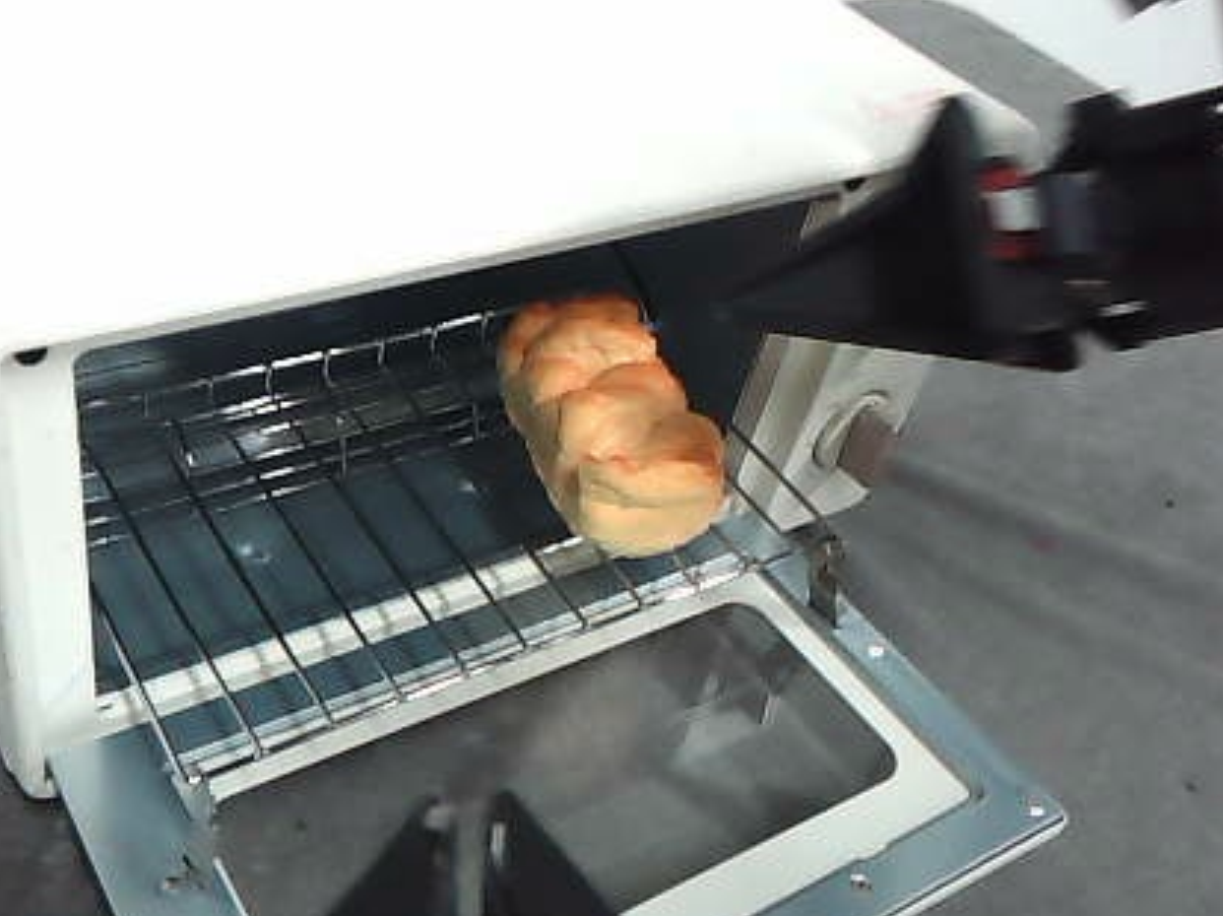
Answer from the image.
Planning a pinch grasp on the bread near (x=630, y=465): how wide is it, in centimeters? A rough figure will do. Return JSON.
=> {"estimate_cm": 6}
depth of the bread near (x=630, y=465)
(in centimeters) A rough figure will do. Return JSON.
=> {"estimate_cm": 44}
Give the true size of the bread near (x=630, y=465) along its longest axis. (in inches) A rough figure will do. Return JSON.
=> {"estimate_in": 4}
